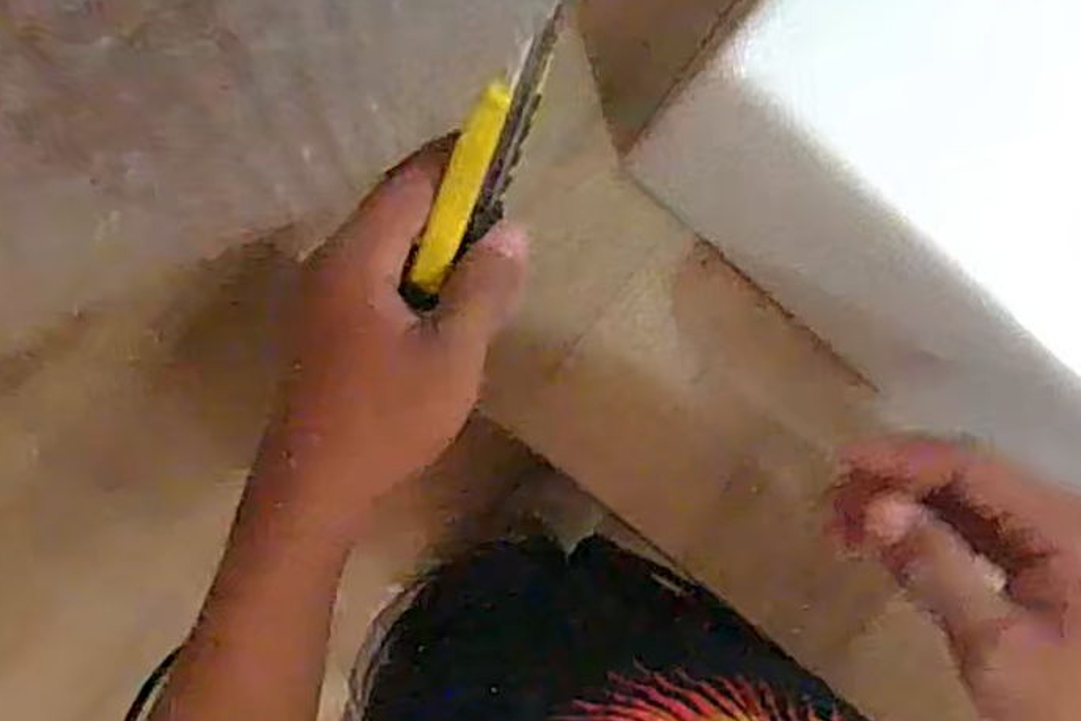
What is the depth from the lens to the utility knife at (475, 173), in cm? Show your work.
Edge pixels: (546, 18), (434, 307)
Actual size across the view ≈ 9.8 cm
Apparent size = sqrt((546 - 434)^2 + (307 - 18)^2) = 310 px
Focal length ≈ 990 px
Depth = focal length * actual size / apparent size = 990 * 9.8 / 310 = 31.3 cm
